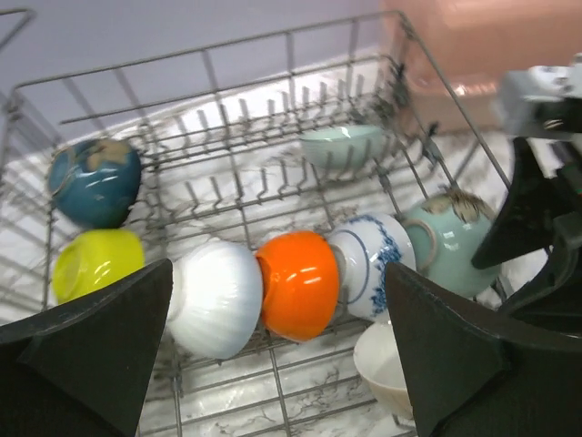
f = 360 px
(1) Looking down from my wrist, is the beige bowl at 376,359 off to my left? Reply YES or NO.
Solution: NO
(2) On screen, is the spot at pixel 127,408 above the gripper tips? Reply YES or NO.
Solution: NO
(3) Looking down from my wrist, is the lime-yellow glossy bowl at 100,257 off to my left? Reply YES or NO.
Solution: YES
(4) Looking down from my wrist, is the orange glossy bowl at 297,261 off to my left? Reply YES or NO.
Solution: NO
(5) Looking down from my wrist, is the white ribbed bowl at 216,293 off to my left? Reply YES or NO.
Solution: YES
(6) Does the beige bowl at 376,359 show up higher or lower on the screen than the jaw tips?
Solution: lower
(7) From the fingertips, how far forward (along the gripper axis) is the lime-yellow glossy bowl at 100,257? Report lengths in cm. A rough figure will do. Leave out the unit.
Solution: 12
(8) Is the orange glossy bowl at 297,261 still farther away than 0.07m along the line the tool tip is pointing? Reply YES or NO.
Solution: YES
